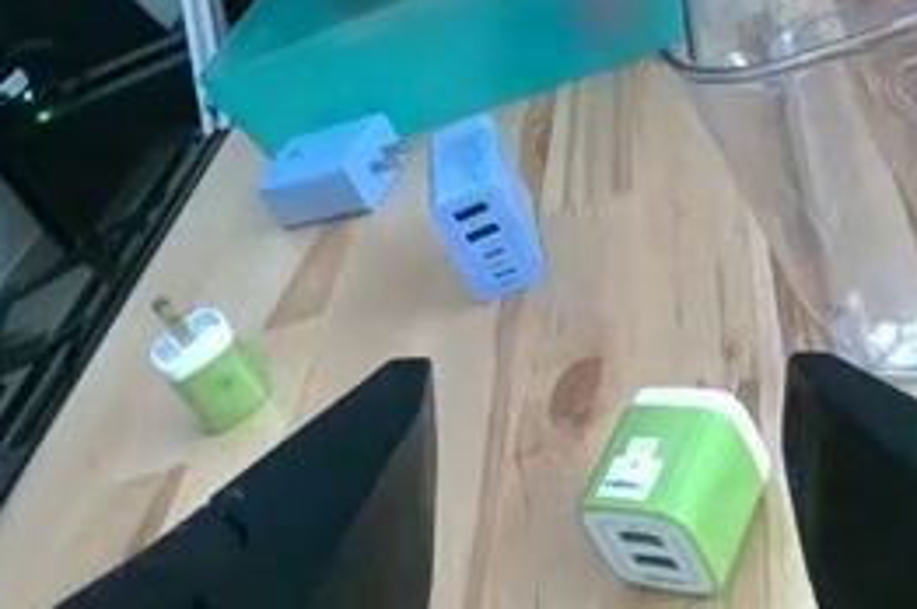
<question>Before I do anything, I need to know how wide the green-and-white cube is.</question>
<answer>It's about 4.0 centimetres across.</answer>
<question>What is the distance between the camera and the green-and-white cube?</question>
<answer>The depth is 26.1 centimetres.</answer>
